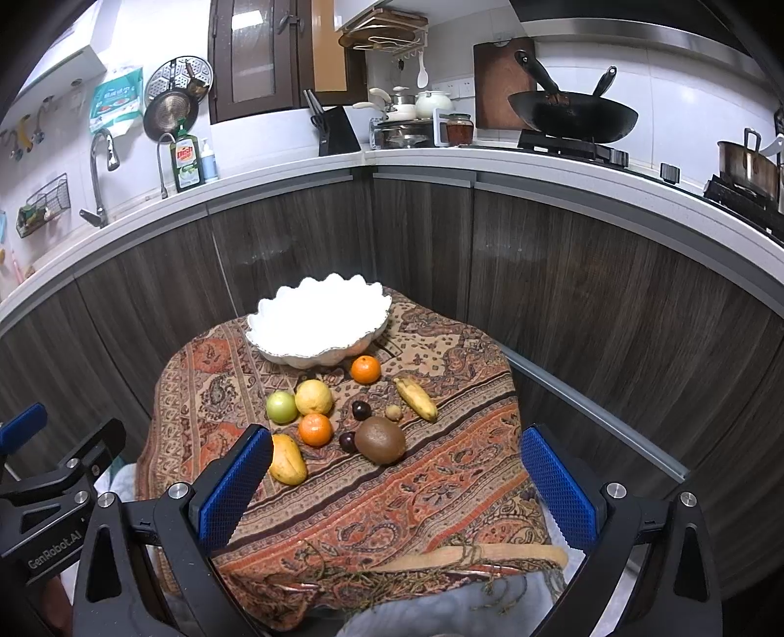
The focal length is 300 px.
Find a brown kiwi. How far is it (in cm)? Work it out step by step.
Position in the image: (379, 439)
Opposite edges: (360, 424), (401, 457)
Size in the image = √((401 - 360)² + (457 - 424)²) = 53 px
Physical size ≈ 6.4 cm
Depth = focal length × physical size / size in the image = 300 × 6.4 / 53 = 36.2 cm
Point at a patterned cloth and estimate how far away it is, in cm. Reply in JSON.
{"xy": [308, 545], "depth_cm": 26.6}
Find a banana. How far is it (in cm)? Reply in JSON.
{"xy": [417, 399], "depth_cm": 42.2}
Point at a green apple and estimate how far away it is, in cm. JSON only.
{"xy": [281, 407], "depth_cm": 40.6}
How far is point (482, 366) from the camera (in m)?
0.50
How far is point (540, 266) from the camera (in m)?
0.47
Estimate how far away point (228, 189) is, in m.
0.56
